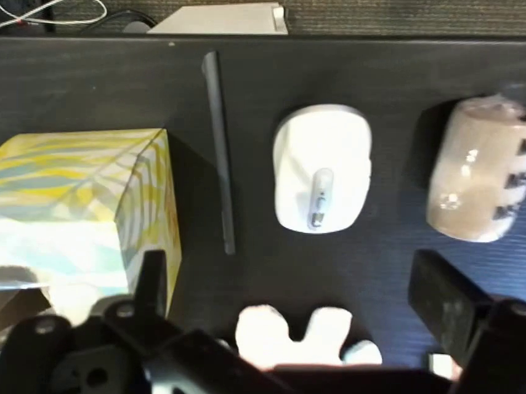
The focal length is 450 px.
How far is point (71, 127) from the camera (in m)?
0.32
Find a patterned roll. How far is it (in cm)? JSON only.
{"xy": [484, 169], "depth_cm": 26.0}
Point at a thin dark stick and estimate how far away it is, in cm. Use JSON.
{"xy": [219, 154], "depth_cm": 31.3}
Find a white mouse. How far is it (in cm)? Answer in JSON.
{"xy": [345, 148], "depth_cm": 27.3}
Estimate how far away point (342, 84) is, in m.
0.29
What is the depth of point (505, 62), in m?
0.27
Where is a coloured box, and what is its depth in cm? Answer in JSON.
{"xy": [56, 175], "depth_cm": 25.0}
